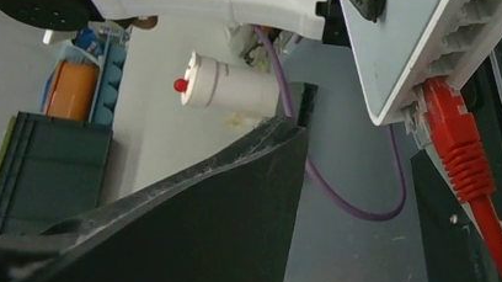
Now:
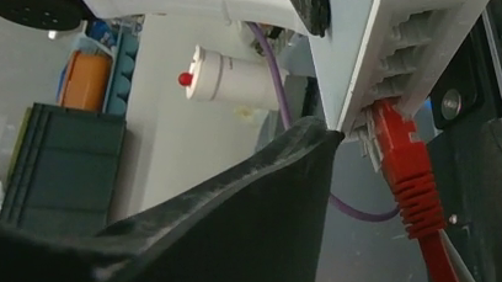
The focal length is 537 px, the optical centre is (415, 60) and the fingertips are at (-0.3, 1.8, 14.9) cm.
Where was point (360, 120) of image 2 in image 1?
[408, 98]
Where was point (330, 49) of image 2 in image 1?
[381, 34]
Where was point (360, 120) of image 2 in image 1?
[408, 98]
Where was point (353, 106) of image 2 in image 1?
[407, 83]
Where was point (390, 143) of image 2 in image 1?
[441, 115]
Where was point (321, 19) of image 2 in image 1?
[377, 5]
